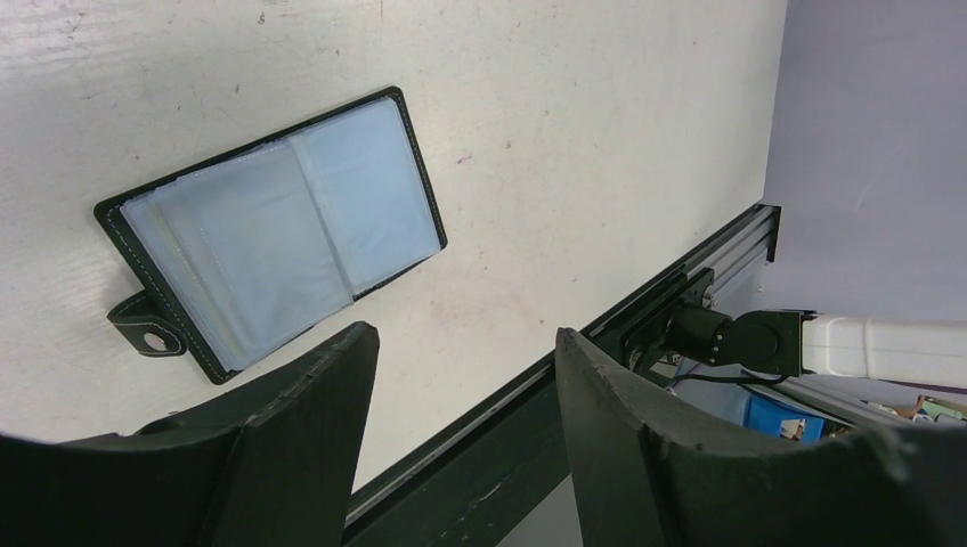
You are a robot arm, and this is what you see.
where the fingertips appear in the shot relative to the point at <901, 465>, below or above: above
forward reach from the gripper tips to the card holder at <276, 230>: 9 cm
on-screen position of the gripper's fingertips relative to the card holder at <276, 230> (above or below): below
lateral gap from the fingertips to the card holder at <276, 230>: left: 10 cm
